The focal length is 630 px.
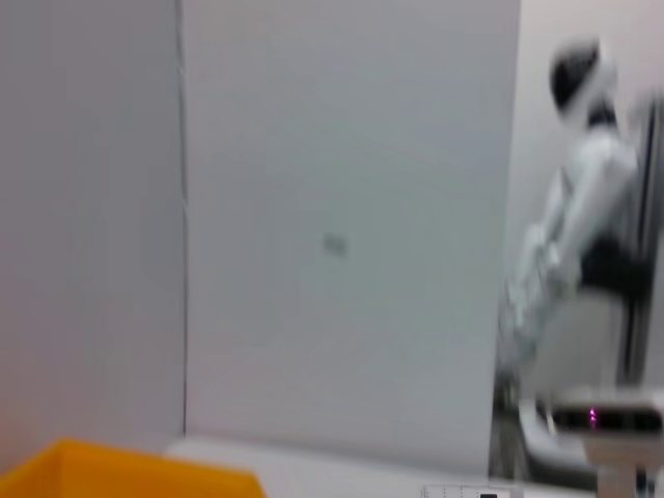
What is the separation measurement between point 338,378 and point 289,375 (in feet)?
0.210

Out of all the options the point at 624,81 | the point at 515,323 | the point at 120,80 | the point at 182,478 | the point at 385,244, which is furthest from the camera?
the point at 624,81

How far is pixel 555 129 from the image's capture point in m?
2.466

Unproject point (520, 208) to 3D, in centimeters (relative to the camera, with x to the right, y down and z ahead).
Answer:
(78.6, -17.7, 255.6)

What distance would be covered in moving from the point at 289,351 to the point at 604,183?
1.248 m

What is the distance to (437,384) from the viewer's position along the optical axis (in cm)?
78.3

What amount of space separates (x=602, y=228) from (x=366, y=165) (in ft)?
4.210

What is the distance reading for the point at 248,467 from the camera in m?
0.771

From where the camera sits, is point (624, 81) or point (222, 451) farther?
point (624, 81)

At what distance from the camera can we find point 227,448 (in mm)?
815

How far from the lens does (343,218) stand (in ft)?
2.541

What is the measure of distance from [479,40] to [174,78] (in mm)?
361

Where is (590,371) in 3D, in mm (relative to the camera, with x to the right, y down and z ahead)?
(984, 446, 2363)

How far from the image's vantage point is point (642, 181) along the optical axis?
185.1 centimetres

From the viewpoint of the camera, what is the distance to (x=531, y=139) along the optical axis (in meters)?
2.489

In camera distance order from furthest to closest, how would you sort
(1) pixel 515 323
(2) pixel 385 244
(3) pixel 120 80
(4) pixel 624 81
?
(4) pixel 624 81 → (1) pixel 515 323 → (2) pixel 385 244 → (3) pixel 120 80

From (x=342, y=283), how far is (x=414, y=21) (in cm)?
31.9

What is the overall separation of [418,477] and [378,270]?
0.253m

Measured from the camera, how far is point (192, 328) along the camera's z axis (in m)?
0.831

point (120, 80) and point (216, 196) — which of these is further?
point (216, 196)

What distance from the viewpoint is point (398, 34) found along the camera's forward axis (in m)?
0.726

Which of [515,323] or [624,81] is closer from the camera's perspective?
[515,323]

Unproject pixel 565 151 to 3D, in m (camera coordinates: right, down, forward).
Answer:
(0.935, -0.389, 2.473)
